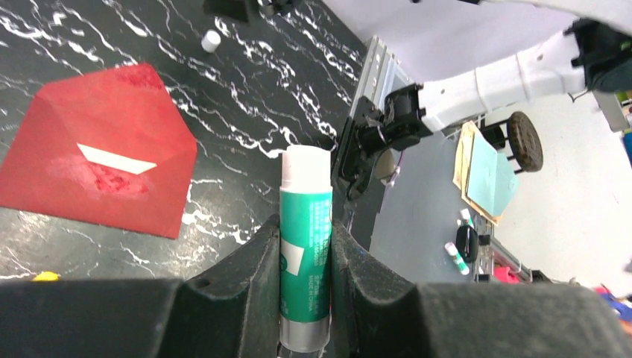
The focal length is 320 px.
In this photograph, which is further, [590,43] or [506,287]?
[590,43]

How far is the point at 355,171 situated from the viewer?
577mm

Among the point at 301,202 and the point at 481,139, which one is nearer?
the point at 301,202

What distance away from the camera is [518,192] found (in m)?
2.428

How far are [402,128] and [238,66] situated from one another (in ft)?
0.895

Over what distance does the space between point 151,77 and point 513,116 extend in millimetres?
1757

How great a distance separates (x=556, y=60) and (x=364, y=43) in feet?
1.369

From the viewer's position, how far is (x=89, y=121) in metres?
0.336

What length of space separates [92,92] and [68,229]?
0.147 metres

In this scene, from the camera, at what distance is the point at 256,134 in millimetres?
471

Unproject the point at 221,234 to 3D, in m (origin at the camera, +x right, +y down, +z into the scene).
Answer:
(-0.110, 0.065, 0.400)

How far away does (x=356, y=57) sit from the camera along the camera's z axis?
2.254 ft

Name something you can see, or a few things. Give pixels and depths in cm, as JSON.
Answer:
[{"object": "green glue stick", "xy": [305, 246], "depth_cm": 11.4}, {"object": "letter", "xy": [115, 156], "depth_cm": 34.3}]

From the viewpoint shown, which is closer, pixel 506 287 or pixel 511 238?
pixel 506 287

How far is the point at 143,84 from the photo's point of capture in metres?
0.376

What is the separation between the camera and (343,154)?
1.887 ft

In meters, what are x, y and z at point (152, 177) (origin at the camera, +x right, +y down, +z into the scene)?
(-0.178, -0.006, 0.362)

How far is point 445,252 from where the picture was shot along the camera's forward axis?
71.4cm
